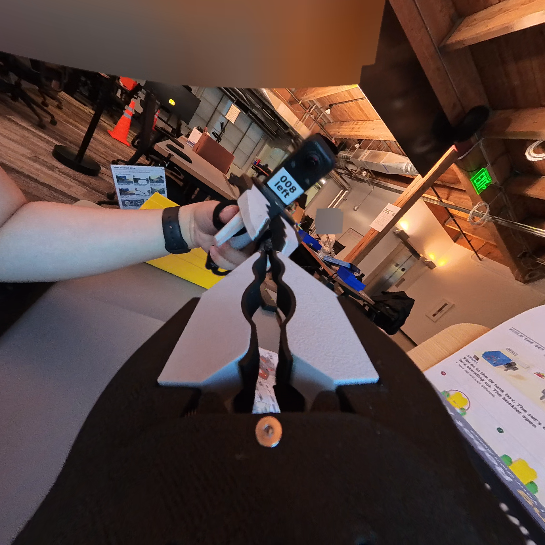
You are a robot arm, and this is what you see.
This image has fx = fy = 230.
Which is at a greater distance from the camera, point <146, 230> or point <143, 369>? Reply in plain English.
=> The more distant is point <146, 230>.
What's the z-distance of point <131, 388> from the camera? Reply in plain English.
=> Roughly 2.5 in.
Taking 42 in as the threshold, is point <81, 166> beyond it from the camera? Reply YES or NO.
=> YES
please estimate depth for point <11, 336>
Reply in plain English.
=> The camera is 10.1 in from point <11, 336>.
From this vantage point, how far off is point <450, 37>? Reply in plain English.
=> Its depth is about 92.3 in.
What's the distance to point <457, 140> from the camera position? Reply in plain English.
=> 113.2 in or so.
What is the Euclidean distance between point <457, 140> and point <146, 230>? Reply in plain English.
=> Close to 154.6 in.
